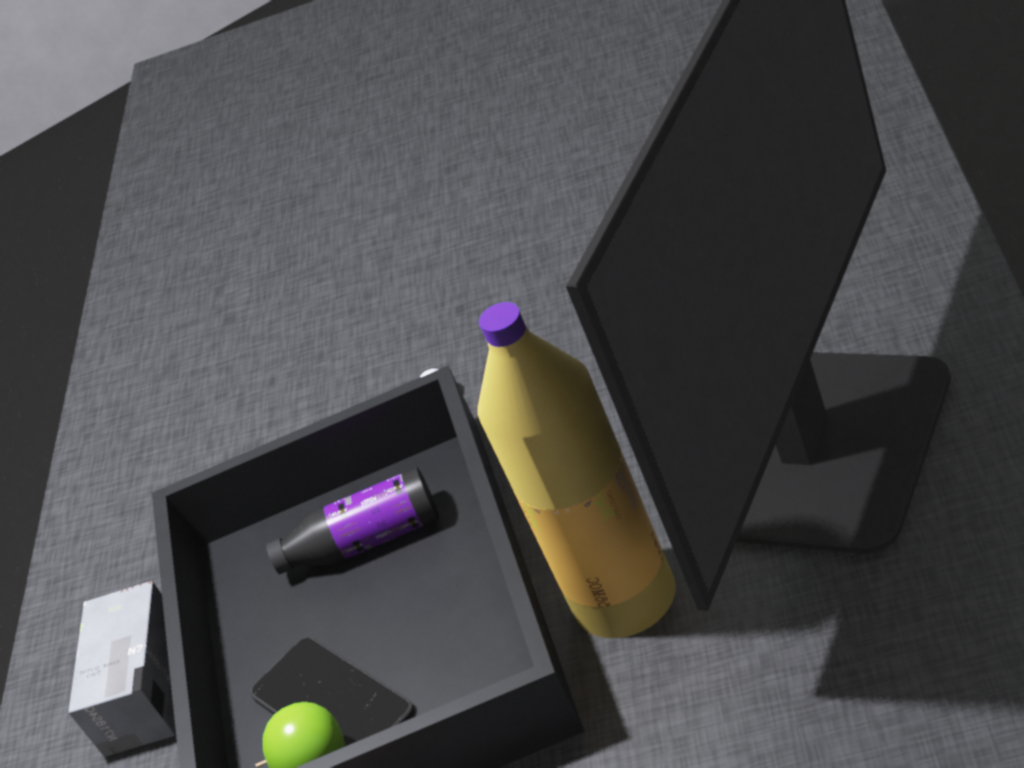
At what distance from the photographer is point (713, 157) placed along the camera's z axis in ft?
4.052

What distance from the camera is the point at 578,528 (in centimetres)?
132.0

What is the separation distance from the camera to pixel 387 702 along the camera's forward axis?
142.0 centimetres

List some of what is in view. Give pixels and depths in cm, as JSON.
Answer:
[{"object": "bottle", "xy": [571, 479], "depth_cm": 128.8}]

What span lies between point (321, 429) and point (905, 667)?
0.587m

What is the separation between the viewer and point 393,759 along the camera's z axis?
131.5 cm

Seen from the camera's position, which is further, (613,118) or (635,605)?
(613,118)

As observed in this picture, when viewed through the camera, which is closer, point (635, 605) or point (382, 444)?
point (635, 605)

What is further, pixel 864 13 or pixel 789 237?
pixel 864 13

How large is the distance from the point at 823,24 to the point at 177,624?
73.1 cm

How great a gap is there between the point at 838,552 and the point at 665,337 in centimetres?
31.2

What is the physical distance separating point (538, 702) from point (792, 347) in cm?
34.3

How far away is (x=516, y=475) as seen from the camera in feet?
4.259

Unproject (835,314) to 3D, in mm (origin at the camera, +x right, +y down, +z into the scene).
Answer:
(296, -64, 1601)

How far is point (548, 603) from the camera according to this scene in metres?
1.456

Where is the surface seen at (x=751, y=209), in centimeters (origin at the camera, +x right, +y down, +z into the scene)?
(17.8, -13.0, 129.9)

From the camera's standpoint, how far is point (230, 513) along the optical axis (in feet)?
5.378

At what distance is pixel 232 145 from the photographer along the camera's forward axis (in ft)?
7.266
